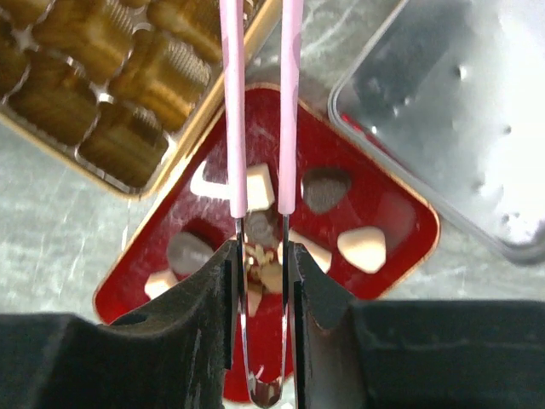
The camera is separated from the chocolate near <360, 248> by 0.254 meters.
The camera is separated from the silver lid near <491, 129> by 0.230 meters.
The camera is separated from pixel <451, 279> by 0.276 meters.
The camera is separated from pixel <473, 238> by 0.262 meters.
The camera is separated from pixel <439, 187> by 0.247 meters.
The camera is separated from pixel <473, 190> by 0.246 meters.
